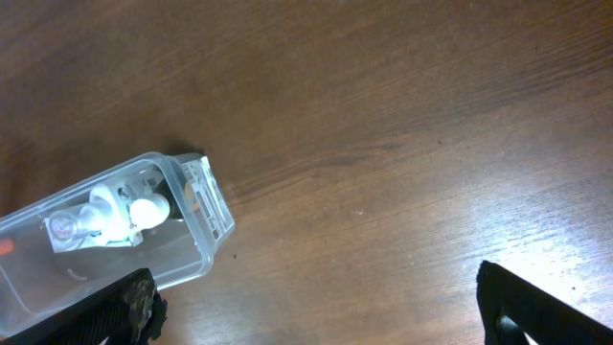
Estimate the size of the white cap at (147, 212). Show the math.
Physical size ≈ 3.6 cm
Opposite edges: (132, 220), (168, 202)
Apparent size = √((168 − 132)² + (220 − 202)²) = 40 px
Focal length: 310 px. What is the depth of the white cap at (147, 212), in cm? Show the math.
Depth = focal length × physical size / apparent size = 310 × 3.6 / 40 = 27.9 cm
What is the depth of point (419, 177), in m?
0.353
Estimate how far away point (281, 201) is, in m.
0.388
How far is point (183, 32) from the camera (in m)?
0.367
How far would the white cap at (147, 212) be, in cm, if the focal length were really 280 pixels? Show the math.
Depth = focal length × physical size / apparent size = 280 × 3.6 / 40 = 25.2 cm
